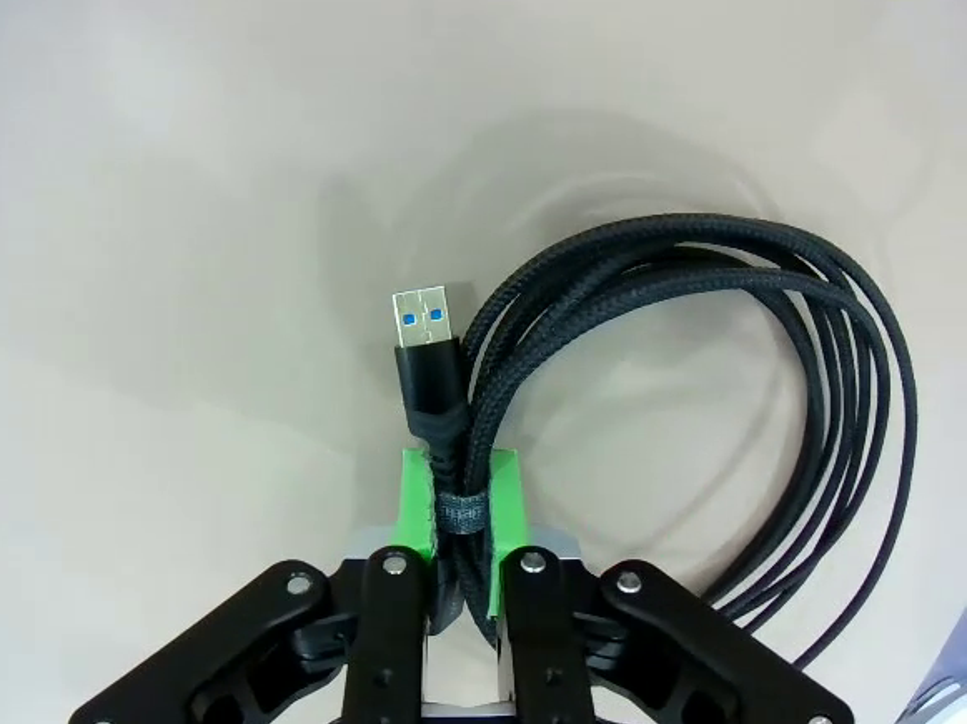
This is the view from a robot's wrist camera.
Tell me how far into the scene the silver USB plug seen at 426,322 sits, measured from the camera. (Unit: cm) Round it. Roughly 13 centimetres.
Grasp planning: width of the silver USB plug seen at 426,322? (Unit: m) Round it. Best guess: 0.01 metres.
